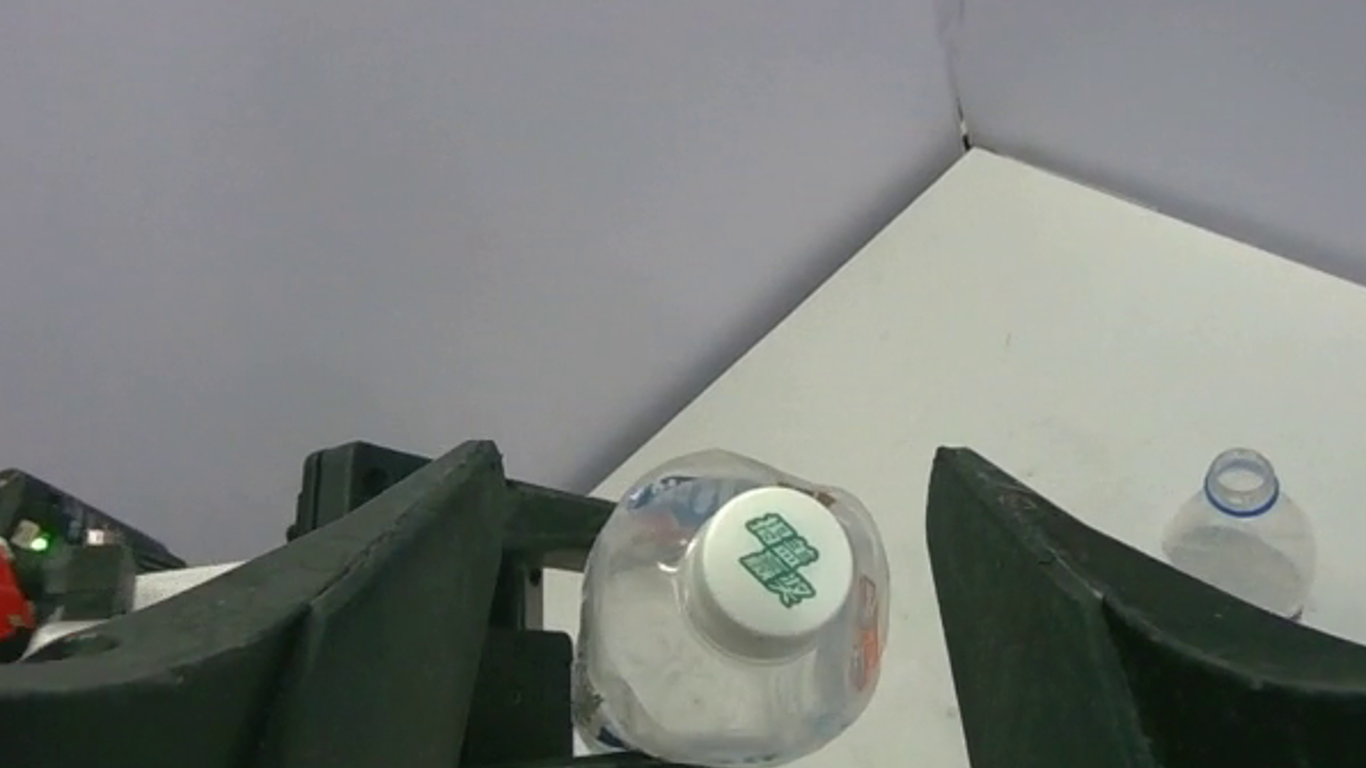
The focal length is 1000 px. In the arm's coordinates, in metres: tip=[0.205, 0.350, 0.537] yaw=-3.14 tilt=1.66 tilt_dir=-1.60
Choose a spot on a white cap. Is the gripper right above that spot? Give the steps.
White cap: pixel (771, 558)
Spot straight below the gripper: (813, 638)
Error right in the image ~ -0.006 m
Error up in the image ~ 0.015 m
Image right, in the arm's axes = (cos(yaw), sin(yaw)) = (cos(-3.14), sin(-3.14)) = (-1.000, -0.002)
Image up, in the arm's axes = (-sin(yaw), cos(yaw)) = (0.002, -1.000)
Move = error right * image right + error up * image up = -0.006 * (-1.000, -0.002) + 0.015 * (0.002, -1.000) = (0.006, -0.015) m
New position = tip + move = (0.205, 0.350) + (0.006, -0.015) = (0.211, 0.335) m
Distance to move = sqrt(0.006**2 + (-0.015)**2) = 0.016 m
Lined up (within 0.02 m)? 0.016 < 0.02, so yes
